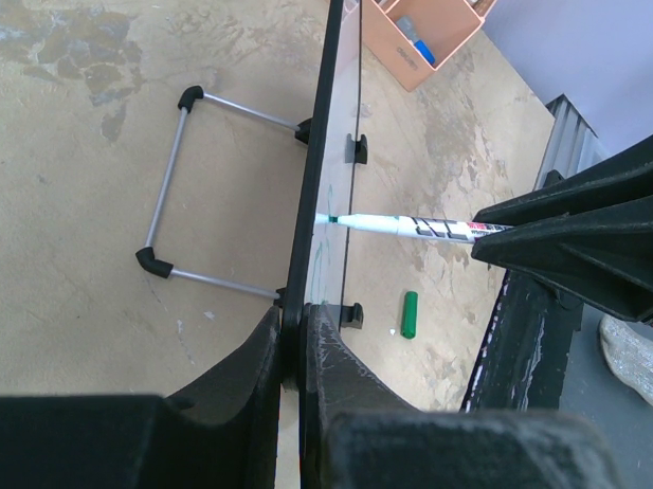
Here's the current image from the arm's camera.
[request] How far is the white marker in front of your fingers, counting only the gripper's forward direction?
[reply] Still 6.7 cm.
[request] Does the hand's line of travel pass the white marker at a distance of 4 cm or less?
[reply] no
